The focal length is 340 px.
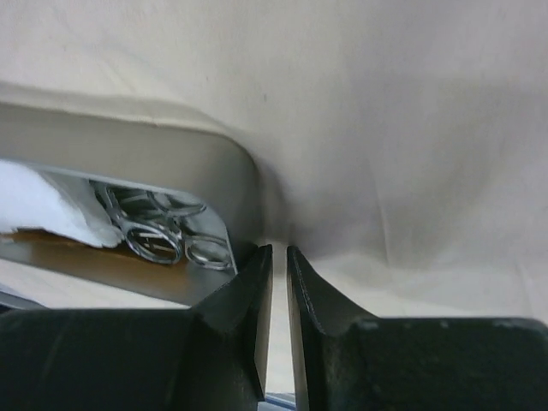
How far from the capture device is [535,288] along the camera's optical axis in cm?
13.1

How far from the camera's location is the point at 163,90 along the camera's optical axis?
111 mm

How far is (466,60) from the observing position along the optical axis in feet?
0.263

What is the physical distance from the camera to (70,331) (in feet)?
0.106

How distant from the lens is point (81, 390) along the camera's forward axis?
0.096ft

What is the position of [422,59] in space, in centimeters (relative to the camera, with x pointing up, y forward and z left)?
(3.8, 8.3, -3.5)

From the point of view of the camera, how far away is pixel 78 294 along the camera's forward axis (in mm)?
298

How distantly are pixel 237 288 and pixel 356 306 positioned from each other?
33 millimetres

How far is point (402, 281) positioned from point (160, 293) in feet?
0.383

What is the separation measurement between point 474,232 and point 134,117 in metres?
0.130

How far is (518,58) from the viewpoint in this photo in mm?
77

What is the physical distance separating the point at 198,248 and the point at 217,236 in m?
0.016

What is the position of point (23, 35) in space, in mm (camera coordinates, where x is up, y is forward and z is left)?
(58, 110, 85)

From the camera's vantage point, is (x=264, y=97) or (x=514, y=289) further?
(x=514, y=289)

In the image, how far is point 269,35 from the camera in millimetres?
89

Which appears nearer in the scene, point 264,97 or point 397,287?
point 264,97

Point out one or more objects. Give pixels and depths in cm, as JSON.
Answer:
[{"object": "gauze", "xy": [43, 201], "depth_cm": 13.6}, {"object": "tin wall", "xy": [128, 150], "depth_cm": 11.1}]

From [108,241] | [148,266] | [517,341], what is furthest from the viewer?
[148,266]
